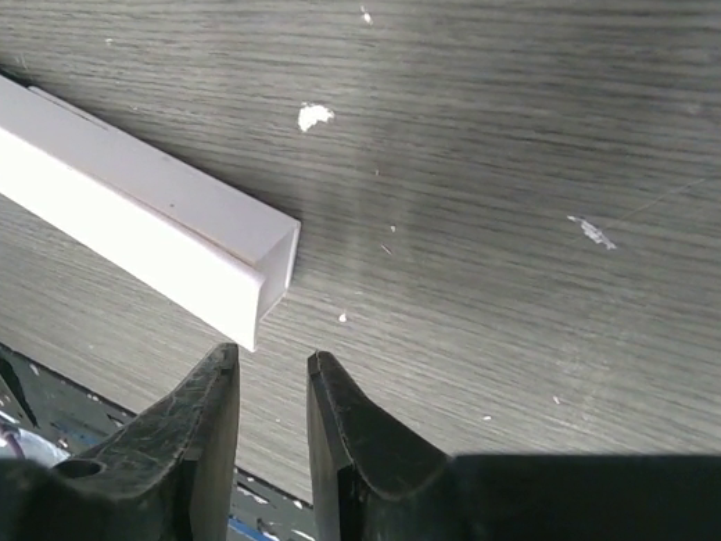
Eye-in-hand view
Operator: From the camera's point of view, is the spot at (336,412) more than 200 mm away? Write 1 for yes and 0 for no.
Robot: 0
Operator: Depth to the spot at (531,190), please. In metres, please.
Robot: 0.125 m
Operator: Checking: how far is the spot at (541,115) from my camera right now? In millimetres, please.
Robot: 115 mm
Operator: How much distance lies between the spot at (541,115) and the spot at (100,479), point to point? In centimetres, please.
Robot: 9.6 cm
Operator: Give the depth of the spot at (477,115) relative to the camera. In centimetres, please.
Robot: 12.1 cm
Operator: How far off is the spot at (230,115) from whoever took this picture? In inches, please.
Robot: 5.9 in
